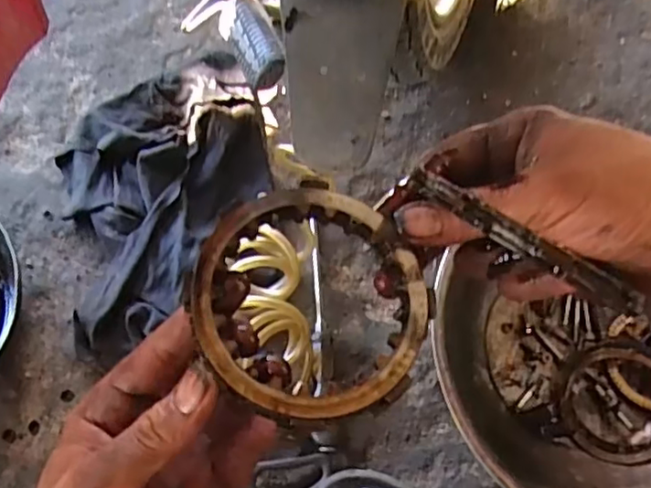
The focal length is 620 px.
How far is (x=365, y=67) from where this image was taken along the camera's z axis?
380 millimetres

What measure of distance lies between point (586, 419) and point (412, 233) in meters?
0.422

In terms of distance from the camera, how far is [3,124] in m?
0.648

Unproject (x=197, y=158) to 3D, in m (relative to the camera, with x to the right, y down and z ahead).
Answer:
(-0.132, -0.088, 0.632)

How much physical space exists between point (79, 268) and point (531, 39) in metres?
0.569

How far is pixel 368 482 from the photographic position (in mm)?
540

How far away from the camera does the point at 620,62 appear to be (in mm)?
749

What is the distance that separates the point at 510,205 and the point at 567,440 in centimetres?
40.4

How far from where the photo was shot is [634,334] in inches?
24.26

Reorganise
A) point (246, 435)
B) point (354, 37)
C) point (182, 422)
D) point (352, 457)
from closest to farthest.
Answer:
point (182, 422) → point (246, 435) → point (354, 37) → point (352, 457)

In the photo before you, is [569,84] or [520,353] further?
[569,84]

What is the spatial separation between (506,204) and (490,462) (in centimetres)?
30.0

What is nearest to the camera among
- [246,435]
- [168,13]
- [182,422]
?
[182,422]

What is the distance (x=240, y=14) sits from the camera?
59.7cm

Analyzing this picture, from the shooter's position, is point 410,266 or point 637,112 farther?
point 637,112

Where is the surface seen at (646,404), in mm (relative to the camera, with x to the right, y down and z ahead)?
(298, 149, 600)

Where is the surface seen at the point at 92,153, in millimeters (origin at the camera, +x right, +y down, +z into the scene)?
(-235, -92, 615)

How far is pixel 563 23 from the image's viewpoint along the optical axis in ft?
2.487

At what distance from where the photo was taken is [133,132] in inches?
24.37

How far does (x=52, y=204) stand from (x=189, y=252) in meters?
0.164

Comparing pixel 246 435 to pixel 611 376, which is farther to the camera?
pixel 611 376

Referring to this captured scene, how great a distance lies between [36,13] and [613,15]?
69.6 centimetres

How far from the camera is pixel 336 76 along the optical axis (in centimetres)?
39.0
